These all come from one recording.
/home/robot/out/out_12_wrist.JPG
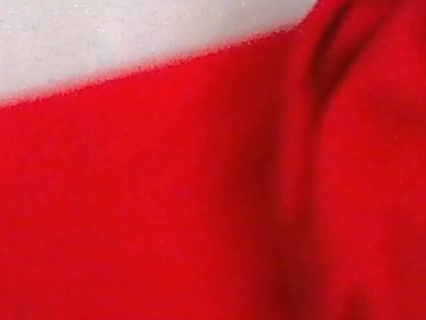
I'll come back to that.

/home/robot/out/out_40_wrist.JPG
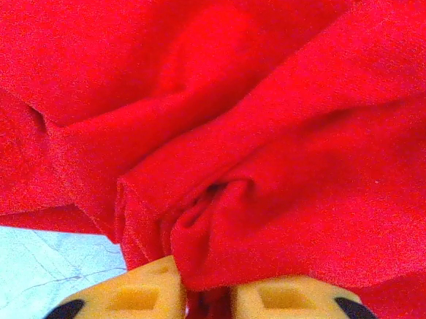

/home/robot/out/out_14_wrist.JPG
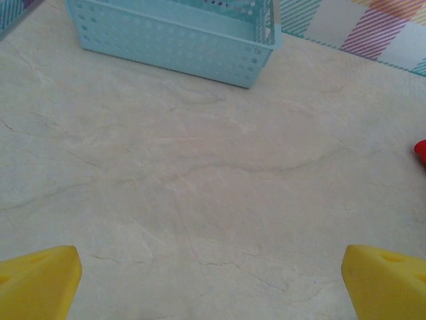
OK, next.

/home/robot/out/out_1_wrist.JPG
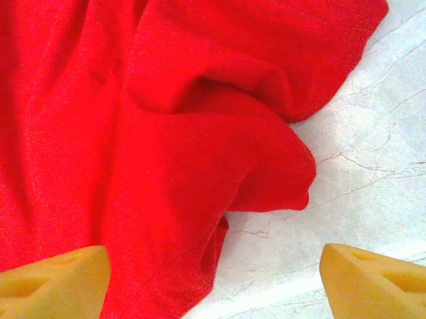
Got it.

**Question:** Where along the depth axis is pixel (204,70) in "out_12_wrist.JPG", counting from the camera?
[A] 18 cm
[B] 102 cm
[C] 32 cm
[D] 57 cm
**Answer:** [A]

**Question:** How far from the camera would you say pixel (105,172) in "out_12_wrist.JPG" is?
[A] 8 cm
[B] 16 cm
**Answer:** [B]

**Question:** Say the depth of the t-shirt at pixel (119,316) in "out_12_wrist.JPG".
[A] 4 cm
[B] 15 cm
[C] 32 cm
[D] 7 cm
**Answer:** [B]

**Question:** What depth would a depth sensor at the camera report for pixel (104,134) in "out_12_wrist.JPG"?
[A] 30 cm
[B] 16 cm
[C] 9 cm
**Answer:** [B]

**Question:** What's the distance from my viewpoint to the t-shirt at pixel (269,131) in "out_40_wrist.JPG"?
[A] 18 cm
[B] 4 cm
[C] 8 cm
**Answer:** [C]

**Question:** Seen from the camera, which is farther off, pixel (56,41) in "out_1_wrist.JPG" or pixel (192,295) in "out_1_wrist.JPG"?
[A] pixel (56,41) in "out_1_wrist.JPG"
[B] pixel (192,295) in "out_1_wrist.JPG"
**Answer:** [A]

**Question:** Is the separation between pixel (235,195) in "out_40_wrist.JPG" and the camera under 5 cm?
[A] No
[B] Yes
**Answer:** [A]

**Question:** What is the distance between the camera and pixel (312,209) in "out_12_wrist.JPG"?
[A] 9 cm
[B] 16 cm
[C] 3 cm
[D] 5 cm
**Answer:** [B]

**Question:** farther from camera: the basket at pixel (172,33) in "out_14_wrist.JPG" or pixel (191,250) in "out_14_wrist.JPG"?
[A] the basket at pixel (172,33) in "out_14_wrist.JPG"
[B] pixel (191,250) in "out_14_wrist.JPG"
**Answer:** [A]

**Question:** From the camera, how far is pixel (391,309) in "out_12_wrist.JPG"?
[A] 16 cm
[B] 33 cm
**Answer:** [A]

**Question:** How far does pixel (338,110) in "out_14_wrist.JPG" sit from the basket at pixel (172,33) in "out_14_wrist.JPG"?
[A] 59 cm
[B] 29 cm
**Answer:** [B]

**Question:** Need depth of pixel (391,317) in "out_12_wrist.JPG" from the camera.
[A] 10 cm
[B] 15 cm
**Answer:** [B]

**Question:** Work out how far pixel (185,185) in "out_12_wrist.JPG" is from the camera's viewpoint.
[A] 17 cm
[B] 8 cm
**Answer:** [A]

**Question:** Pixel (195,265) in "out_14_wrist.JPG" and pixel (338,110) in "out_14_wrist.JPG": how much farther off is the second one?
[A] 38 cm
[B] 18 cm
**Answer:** [B]

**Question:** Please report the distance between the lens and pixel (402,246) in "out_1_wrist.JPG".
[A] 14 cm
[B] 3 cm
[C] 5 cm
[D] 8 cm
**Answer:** [A]

